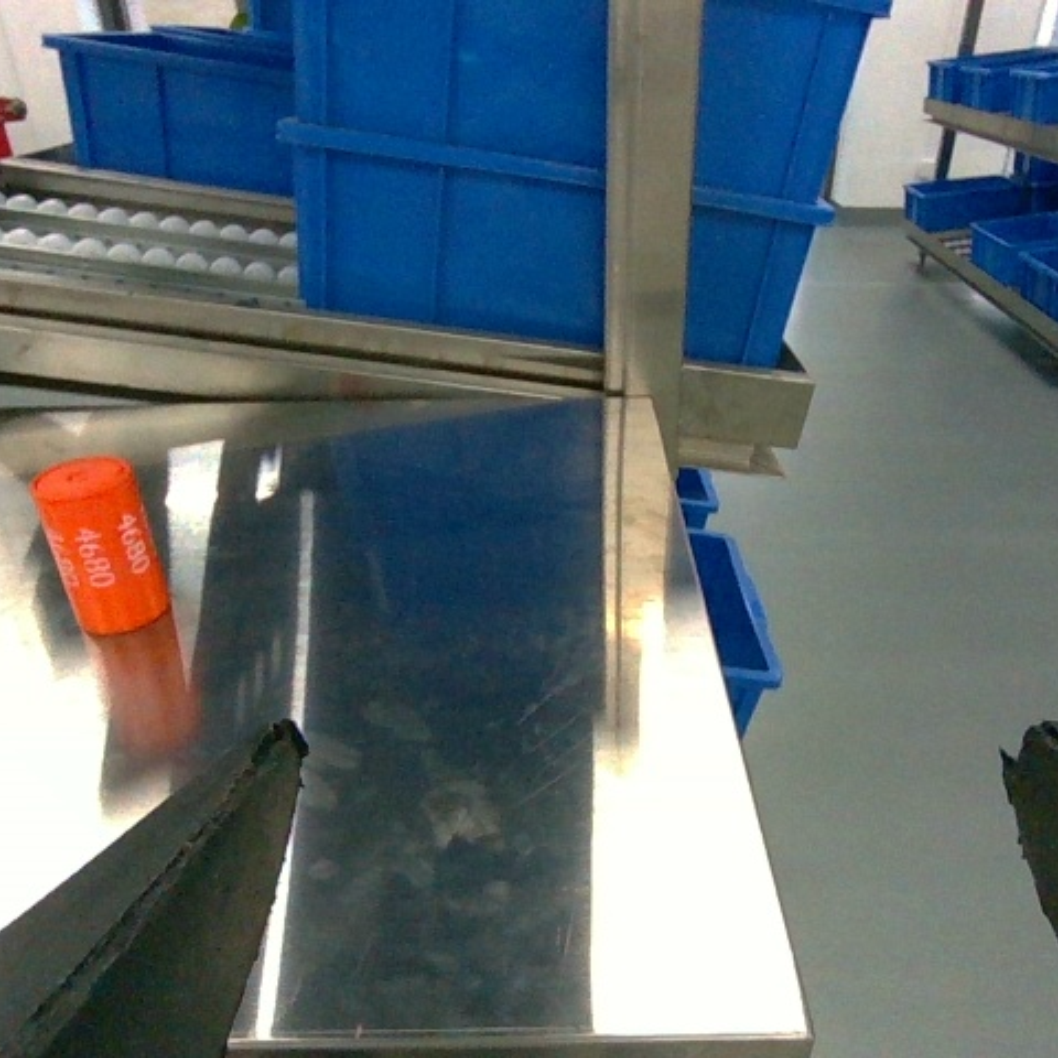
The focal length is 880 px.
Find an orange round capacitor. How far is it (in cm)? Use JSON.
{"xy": [87, 497], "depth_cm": 42.4}
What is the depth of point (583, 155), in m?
0.733
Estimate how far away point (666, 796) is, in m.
0.363
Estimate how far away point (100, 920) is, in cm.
7.1
